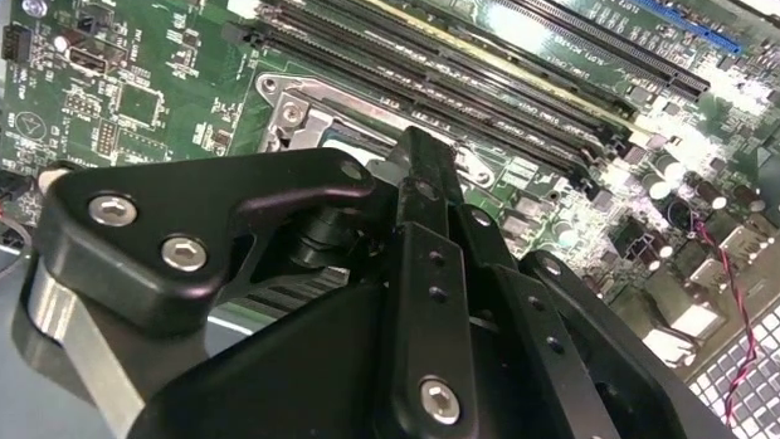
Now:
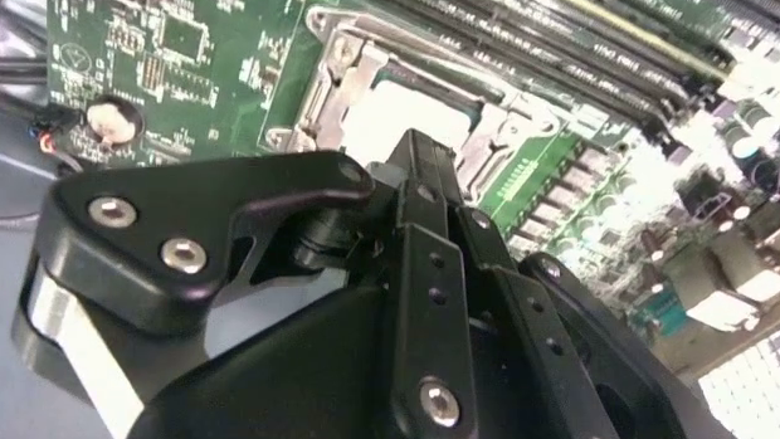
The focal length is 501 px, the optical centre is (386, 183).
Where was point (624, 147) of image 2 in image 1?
[555, 196]
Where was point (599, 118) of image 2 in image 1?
[530, 169]
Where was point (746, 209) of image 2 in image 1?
[670, 248]
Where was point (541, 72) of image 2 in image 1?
[473, 128]
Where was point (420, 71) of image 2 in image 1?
[363, 130]
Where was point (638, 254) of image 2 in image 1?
hidden
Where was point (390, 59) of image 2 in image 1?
[335, 120]
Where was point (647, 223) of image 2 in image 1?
[585, 268]
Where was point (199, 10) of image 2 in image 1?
[155, 78]
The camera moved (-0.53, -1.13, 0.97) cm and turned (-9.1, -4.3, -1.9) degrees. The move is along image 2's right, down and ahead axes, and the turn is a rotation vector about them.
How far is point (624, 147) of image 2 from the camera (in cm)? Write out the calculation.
In image 1: (555, 196)
Lens distortion: small
Without the rotation = (555, 196) rotated by (9.1, 4.3, 1.9) degrees = (600, 122)
Parallax in y = 122 - 147 = -25 px
Pixels from centre = 122 - 183 = -61 px
Depth = (focal length * move down - pixels from centre * move ahead) / parallax = (501 * (-1.13) - (-61) * 0.97) / (-25) = (-566.13 - (-59.17)) / (-25) = -506.96 / (-25) = 20.3 cm
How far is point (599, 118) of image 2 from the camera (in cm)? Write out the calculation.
In image 1: (530, 169)
Lens distortion: small
Without the rotation = (530, 169) rotated by (9.1, 4.3, 1.9) degrees = (576, 93)
Parallax in y = 93 - 118 = -25 px
Pixels from centre = 93 - 183 = -90 px
Depth = (focal length * move down - pixels from centre * move ahead) / parallax = (501 * (-1.13) - (-90) * 0.97) / (-25) = (-566.13 - (-87.3)) / (-25) = -478.83 / (-25) = 19.2 cm
